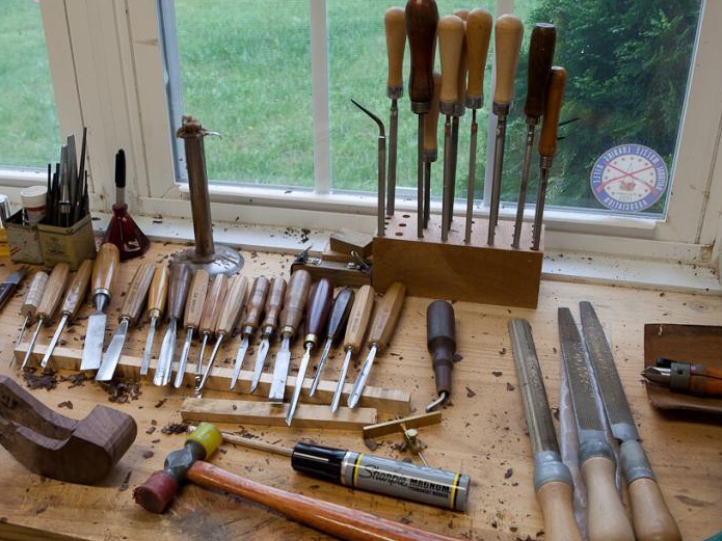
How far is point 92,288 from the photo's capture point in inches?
46.1

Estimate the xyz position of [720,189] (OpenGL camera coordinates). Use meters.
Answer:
(0.57, 0.13, -1.25)

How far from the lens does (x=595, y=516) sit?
75cm

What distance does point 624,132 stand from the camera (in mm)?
1258

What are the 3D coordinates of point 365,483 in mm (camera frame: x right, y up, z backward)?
(4, -225, -812)

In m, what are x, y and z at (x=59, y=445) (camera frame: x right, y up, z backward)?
(-0.32, -0.19, -0.80)

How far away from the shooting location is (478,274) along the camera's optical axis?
1.16m

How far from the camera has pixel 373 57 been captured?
129 cm

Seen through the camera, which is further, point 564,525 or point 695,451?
point 695,451

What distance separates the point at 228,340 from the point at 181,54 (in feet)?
1.89

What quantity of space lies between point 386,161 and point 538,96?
1.16 feet

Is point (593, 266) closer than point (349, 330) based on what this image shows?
No

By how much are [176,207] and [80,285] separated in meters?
0.33

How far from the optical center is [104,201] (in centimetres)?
146

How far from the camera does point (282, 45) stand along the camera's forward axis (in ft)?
4.30

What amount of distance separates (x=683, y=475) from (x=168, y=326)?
687 millimetres

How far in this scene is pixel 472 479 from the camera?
84 cm

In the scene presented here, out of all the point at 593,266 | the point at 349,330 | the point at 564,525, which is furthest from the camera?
the point at 593,266

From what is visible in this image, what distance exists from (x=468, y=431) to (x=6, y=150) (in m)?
1.13

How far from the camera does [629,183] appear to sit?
130 centimetres

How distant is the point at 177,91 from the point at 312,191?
310 mm

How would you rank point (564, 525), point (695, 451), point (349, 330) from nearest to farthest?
point (564, 525), point (695, 451), point (349, 330)

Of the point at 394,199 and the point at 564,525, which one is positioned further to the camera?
the point at 394,199
